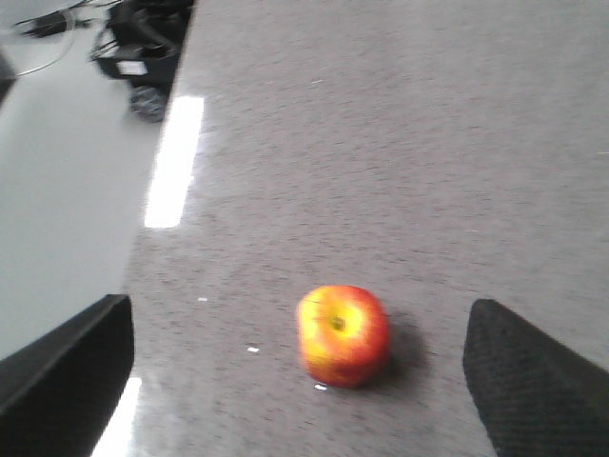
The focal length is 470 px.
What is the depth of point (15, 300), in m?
1.445
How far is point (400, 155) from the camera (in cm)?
51.4
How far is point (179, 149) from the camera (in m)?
0.545
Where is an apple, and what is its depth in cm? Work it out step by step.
Location: (343, 326)
Edge pixels: (343, 286), (343, 387)
Apparent size = 387 − 286 = 101 px
Physical size ≈ 7.1 cm
Distance from the camera = focal length × physical size / apparent size = 470 × 7.1 / 101 = 33.0 cm
